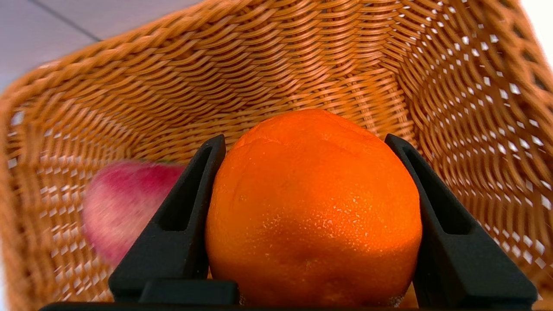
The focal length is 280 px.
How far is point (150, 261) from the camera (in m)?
0.073
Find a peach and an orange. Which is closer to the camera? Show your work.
Peach: pixel (123, 203), depth: about 17.8 cm
Orange: pixel (313, 207), depth: about 7.2 cm
Depths: 7.2 < 17.8
Closer: orange
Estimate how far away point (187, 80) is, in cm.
20.4
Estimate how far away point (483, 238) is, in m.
0.079
